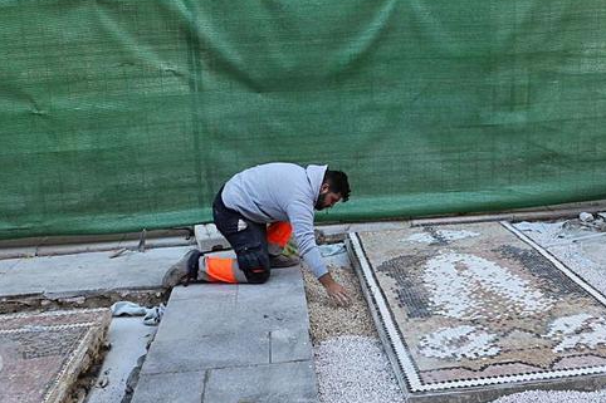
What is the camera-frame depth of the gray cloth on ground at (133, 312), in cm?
440.2
